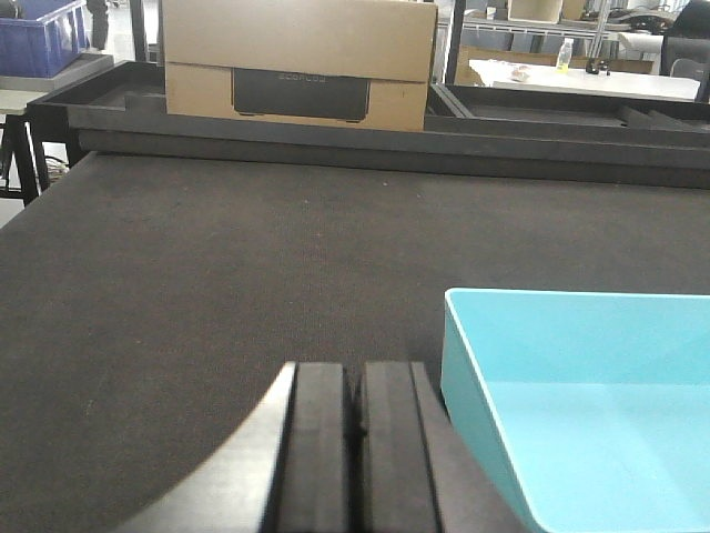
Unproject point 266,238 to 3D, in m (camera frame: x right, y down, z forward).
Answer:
(-0.103, -0.007, 0.744)

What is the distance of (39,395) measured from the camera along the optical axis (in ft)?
1.524

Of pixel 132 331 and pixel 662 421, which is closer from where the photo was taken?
pixel 662 421

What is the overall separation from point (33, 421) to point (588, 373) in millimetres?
491

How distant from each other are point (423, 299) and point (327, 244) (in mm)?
164

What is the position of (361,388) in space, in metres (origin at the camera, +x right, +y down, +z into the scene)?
(0.003, 0.027, 0.102)

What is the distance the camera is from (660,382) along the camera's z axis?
0.536m

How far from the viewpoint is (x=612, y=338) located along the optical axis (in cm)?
51.7

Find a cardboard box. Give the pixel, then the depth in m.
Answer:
[296,61], 0.937 m

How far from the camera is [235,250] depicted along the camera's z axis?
2.325ft

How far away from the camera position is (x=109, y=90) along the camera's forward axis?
1539mm

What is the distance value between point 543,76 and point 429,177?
1.745 meters

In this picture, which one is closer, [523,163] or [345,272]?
[345,272]

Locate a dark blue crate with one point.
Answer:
(39, 39)

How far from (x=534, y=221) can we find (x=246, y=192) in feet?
1.501

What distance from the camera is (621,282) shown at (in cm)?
71.3

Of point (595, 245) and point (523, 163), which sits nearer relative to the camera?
point (595, 245)

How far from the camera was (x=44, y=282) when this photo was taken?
615 mm

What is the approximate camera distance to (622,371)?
531 mm
